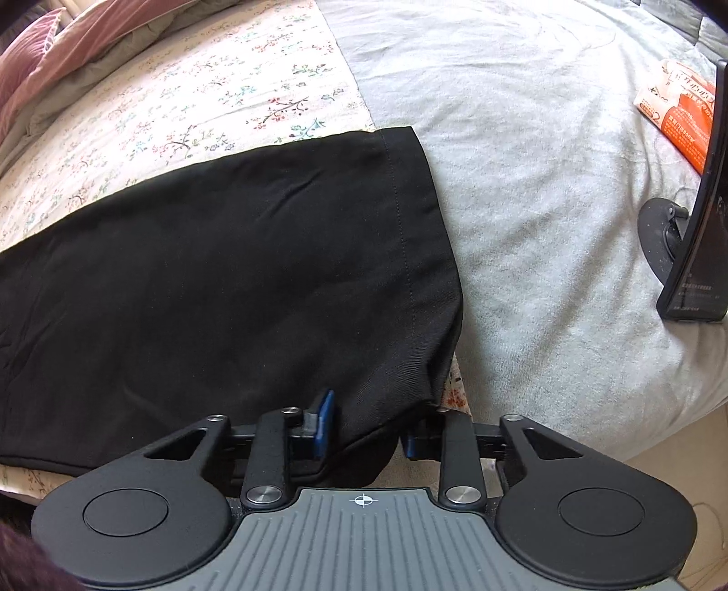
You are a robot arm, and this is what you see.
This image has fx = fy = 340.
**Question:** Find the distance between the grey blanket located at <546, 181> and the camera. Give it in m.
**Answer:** 0.193 meters.

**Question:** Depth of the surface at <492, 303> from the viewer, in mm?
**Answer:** 171 millimeters.

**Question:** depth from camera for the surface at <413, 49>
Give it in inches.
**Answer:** 10.8 inches.

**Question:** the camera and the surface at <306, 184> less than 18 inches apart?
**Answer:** Yes.

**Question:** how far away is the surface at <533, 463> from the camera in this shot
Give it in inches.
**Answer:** 2.4 inches.

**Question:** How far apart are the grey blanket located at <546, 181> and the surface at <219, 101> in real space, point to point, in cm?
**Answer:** 32.3 centimeters.

